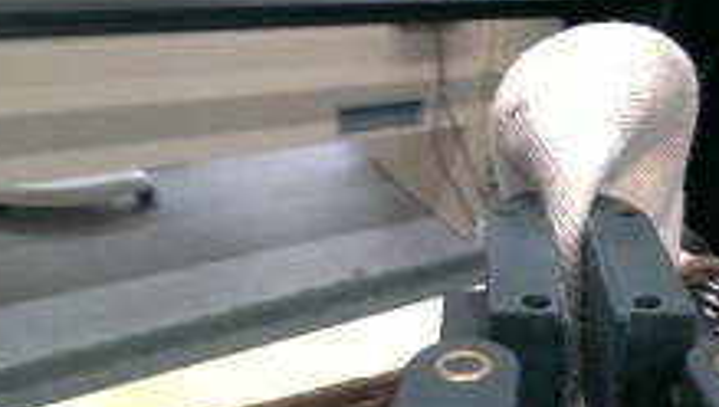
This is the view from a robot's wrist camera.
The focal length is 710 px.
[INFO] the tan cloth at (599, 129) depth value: 9.6 cm
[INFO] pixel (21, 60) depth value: 128.9 cm
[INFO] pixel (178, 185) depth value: 208.3 cm
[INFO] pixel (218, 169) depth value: 219.5 cm
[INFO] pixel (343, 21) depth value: 115.3 cm
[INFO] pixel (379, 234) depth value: 187.1 cm
